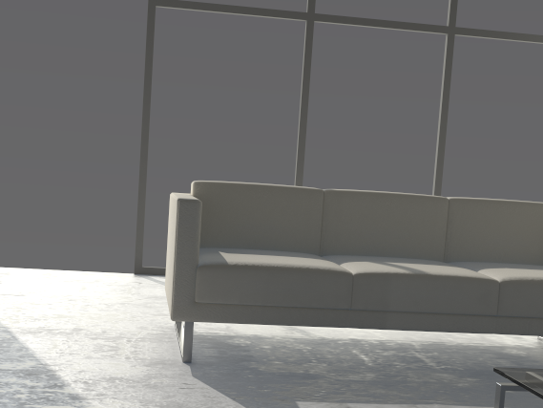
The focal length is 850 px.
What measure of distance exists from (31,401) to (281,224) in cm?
153

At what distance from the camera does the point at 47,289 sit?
4.61m

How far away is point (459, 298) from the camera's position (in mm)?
3147

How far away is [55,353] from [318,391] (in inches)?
38.9

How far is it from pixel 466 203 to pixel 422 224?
0.22 meters

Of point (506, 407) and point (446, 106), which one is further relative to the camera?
point (446, 106)

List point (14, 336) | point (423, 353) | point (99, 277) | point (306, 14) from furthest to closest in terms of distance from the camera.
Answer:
1. point (306, 14)
2. point (99, 277)
3. point (423, 353)
4. point (14, 336)

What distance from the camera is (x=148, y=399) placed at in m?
2.50

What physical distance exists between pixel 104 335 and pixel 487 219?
1748mm

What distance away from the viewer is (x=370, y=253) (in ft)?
12.2

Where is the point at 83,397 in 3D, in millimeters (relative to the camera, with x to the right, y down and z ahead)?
(-558, 575, 2474)

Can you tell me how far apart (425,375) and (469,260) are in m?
0.86

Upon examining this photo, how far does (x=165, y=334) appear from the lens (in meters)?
3.53

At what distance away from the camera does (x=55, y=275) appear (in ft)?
17.0

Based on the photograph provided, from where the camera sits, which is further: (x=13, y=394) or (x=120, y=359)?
(x=120, y=359)

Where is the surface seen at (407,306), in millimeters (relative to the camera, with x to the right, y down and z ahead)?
(502, 379, 3119)

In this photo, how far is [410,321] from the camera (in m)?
3.14

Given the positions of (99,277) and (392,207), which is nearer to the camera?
(392,207)

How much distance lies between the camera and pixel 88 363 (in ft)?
9.56

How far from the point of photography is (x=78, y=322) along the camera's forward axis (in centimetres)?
368

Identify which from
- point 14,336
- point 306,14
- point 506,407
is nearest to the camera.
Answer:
point 506,407

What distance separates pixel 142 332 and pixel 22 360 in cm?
72

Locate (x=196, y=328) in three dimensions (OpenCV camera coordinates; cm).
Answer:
(-34, 55, 373)
